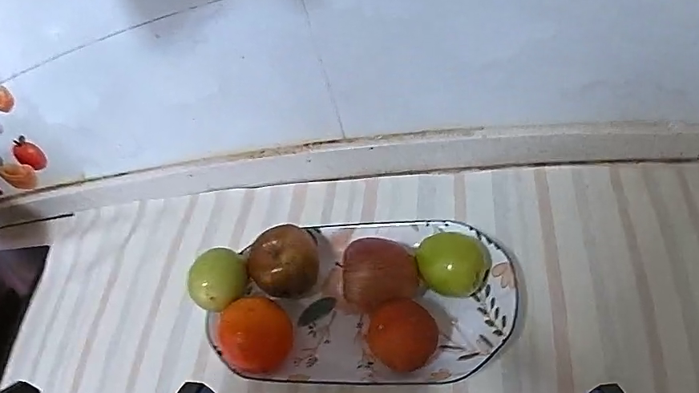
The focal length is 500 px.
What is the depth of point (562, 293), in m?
0.422
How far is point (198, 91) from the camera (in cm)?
46.8
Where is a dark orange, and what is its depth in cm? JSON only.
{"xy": [252, 332], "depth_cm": 38.3}
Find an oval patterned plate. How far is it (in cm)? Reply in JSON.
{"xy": [475, 325], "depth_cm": 40.8}
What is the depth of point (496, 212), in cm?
48.7
